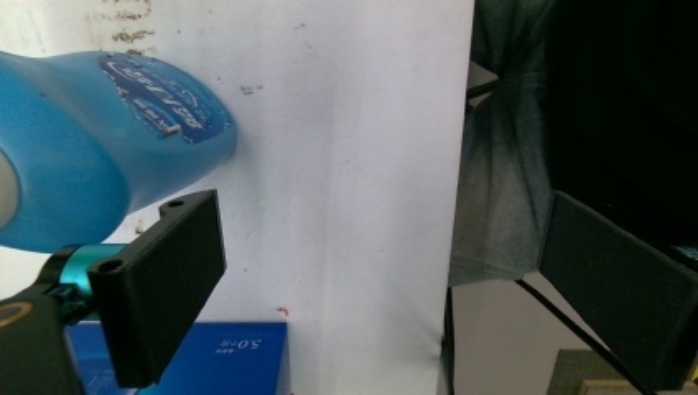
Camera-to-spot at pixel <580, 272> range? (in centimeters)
That's 8.6 centimeters.
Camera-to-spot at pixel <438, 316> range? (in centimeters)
That's 33.0 centimeters.
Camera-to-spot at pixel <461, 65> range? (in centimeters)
That's 26.5 centimeters.
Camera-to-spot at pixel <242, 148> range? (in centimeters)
That's 27.5 centimeters.
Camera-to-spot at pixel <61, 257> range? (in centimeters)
That's 7.3 centimeters.
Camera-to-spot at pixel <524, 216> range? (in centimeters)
That's 40.6 centimeters.
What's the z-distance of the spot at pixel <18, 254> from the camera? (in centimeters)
Close to 29.0 centimeters.
